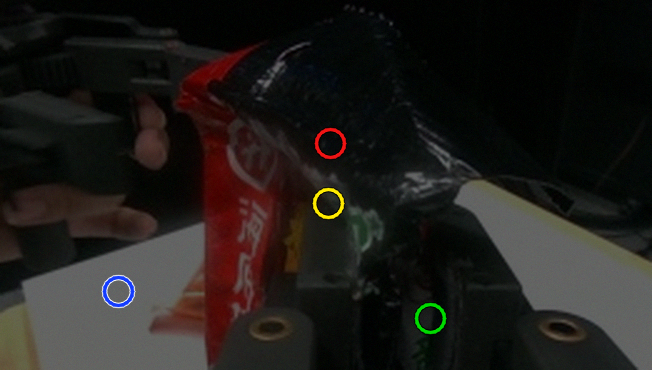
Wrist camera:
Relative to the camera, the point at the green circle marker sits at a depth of 8.9 centimeters.
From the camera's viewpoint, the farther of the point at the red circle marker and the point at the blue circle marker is the point at the blue circle marker.
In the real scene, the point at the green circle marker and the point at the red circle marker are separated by 3.3 centimeters, point to point.
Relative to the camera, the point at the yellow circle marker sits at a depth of 9.4 centimeters.
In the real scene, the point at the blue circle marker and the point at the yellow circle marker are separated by 50.2 centimeters, point to point.
